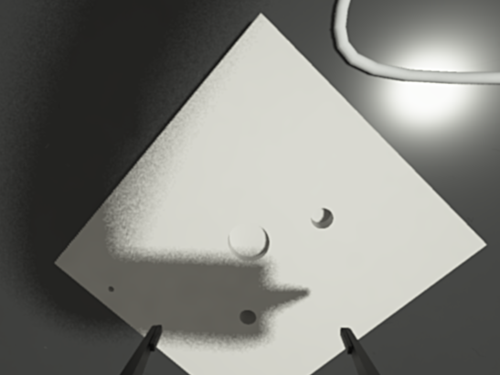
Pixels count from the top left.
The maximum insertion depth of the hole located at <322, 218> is 1 centimeter.
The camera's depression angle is 74°.
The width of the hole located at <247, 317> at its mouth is 1 centimeter.
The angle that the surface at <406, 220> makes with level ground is 0°.
